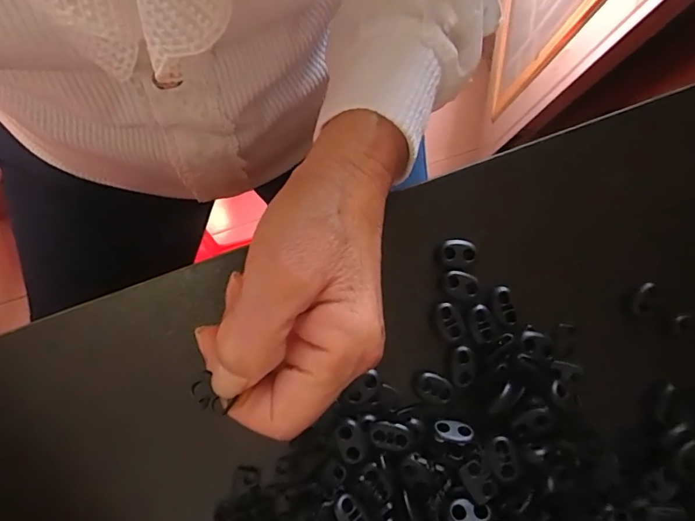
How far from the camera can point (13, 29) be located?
0.645 feet

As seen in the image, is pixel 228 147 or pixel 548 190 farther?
pixel 548 190

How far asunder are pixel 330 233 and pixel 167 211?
1.209ft

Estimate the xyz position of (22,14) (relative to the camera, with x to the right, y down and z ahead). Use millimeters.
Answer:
(-135, -102, 191)

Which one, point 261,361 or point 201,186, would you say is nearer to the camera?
point 261,361

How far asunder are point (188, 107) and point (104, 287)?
0.247 m

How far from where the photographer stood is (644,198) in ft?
1.399

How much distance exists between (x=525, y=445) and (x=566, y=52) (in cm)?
57.8

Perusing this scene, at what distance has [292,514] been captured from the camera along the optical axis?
219mm

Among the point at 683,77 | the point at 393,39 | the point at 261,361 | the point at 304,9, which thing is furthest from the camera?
the point at 683,77

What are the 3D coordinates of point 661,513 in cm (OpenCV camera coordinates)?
(15.1, 12.2, 22.1)

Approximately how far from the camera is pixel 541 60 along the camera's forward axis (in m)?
0.692

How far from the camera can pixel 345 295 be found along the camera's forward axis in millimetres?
167

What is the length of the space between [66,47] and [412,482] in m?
0.256

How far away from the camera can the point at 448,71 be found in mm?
220

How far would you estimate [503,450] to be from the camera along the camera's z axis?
8.63 inches

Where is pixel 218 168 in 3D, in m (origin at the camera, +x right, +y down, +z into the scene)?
(-0.098, -0.070, 0.350)

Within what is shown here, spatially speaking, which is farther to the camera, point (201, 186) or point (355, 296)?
point (201, 186)

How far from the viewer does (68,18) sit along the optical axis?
6.67 inches

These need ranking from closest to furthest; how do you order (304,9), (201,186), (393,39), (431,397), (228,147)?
(393,39)
(431,397)
(304,9)
(228,147)
(201,186)

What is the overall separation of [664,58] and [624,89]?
0.096 metres

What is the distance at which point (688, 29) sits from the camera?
0.531m
